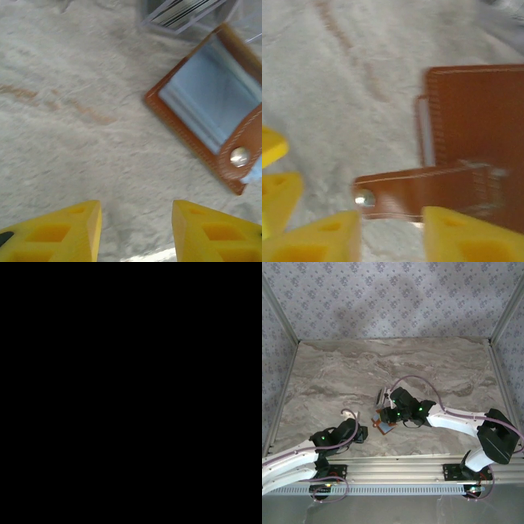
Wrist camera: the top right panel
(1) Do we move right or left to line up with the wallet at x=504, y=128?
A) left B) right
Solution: B
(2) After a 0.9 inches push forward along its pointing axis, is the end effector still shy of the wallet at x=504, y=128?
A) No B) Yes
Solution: B
